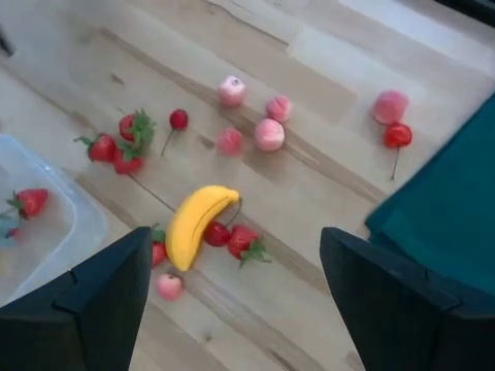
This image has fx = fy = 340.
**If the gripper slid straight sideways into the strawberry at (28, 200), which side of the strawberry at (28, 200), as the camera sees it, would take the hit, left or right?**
right

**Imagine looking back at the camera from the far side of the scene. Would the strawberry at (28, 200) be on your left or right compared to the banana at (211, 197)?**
right

